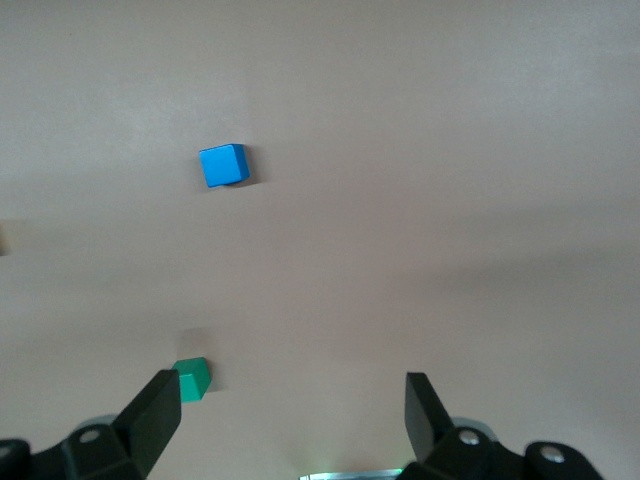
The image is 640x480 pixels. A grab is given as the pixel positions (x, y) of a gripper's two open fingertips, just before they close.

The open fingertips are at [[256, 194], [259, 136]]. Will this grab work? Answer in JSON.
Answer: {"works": false, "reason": "slips"}

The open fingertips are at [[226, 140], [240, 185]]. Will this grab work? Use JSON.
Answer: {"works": true}

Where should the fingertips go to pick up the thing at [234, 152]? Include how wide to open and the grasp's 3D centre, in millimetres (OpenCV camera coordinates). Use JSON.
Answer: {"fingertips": [[226, 134], [226, 192]], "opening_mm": 80, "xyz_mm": [-134, -108, 539]}

